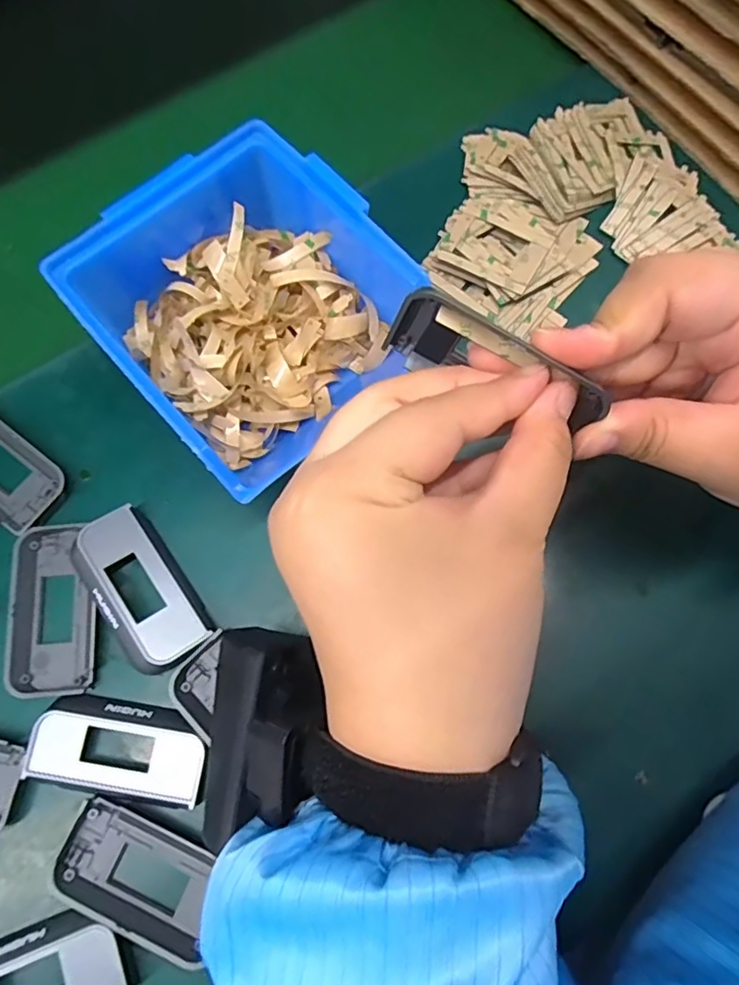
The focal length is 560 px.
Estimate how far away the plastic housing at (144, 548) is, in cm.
25.4
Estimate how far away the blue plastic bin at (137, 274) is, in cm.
26.5
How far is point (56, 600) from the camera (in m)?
0.250
